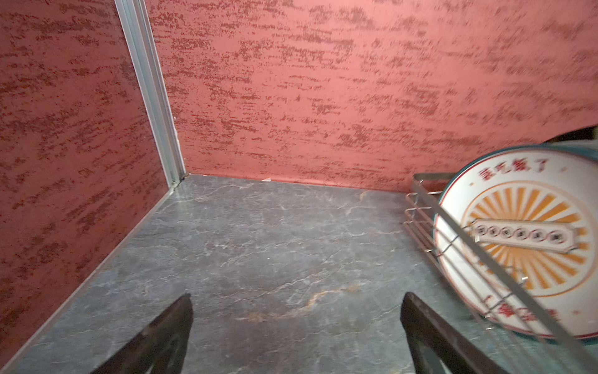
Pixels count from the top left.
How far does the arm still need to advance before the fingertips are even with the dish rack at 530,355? ~7.5 cm
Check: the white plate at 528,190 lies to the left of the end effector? nope
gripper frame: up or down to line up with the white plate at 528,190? down
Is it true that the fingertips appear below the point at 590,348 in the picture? nope
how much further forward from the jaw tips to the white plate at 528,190 ~15.6 cm
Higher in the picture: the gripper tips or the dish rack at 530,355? the gripper tips
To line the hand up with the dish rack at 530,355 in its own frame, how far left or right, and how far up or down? 28.1 cm to the right, then 19.3 cm down
